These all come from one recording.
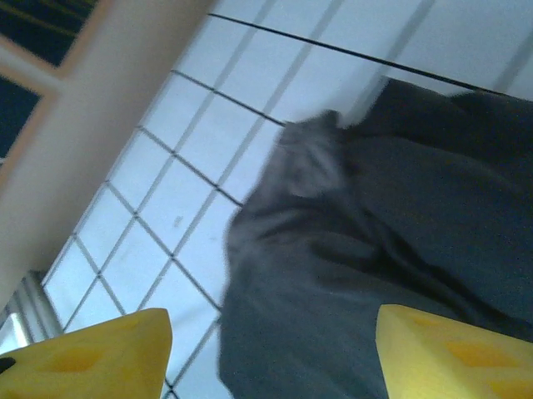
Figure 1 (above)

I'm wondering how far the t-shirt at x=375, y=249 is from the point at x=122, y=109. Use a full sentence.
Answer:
The t-shirt at x=375, y=249 lies at a distance from the point at x=122, y=109 of about 463 mm.
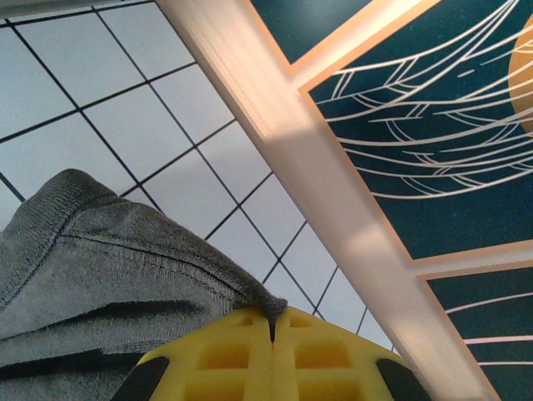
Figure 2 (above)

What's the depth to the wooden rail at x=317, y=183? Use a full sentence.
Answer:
The depth of the wooden rail at x=317, y=183 is 523 mm.
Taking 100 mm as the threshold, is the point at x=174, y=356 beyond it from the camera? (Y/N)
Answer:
N
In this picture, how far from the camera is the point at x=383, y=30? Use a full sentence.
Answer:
In this image, the depth of the point at x=383, y=30 is roughly 368 mm.
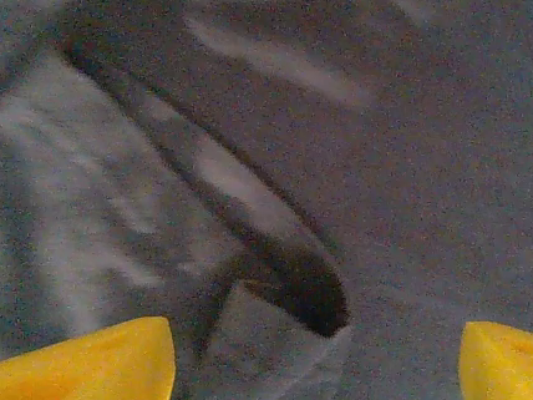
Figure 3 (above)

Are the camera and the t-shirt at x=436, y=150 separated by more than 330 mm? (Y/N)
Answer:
N
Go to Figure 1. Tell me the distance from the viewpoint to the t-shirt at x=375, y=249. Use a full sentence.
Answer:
In camera coordinates, the t-shirt at x=375, y=249 has a depth of 217 mm.
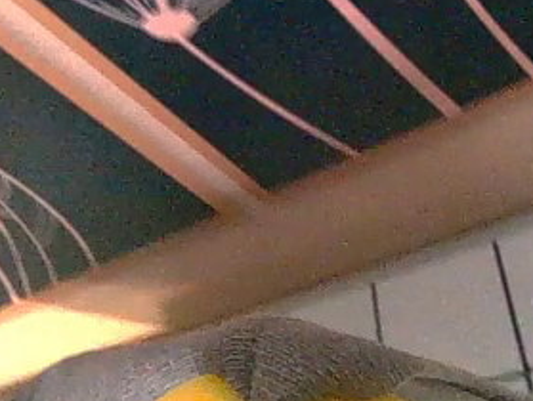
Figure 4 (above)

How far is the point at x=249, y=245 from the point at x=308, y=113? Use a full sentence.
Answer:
The point at x=249, y=245 and the point at x=308, y=113 are 152 mm apart.
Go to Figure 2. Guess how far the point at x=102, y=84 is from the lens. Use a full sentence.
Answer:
The camera sees the point at x=102, y=84 at a depth of 374 mm.
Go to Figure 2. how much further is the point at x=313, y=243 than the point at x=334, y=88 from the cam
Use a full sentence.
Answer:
The additional distance from the camera to the point at x=313, y=243, beyond the point at x=334, y=88, is 111 mm.
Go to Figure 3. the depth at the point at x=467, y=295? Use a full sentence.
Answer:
The depth of the point at x=467, y=295 is 186 mm.
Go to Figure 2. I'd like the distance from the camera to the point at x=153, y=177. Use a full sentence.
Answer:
The range from the camera to the point at x=153, y=177 is 383 mm.
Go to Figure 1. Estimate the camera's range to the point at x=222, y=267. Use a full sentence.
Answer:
From where the picture was taken, the point at x=222, y=267 is about 354 mm away.
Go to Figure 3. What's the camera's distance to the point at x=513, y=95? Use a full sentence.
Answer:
The distance from the camera to the point at x=513, y=95 is 178 mm.
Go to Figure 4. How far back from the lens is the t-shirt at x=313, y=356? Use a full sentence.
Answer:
The t-shirt at x=313, y=356 appears at a camera distance of 89 mm.
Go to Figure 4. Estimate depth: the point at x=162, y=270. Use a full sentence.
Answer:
The range from the camera to the point at x=162, y=270 is 620 mm.
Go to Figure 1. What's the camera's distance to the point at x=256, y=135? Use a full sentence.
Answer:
The depth of the point at x=256, y=135 is 377 mm.
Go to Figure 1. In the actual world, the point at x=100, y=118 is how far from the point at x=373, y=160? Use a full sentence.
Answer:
A string stretched from the point at x=100, y=118 to the point at x=373, y=160 would measure 443 mm.
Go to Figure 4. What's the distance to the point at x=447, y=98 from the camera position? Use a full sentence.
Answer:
The depth of the point at x=447, y=98 is 470 mm.
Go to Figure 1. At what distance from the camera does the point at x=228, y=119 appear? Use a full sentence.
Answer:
The z-distance from the camera to the point at x=228, y=119 is 408 mm.
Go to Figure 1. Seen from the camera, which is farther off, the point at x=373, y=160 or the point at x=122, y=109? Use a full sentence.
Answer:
Ranking the point at x=373, y=160 and the point at x=122, y=109 by depth, the farther comes out as the point at x=122, y=109.
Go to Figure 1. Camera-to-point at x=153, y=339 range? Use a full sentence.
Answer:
The z-distance from the camera to the point at x=153, y=339 is 81 mm.
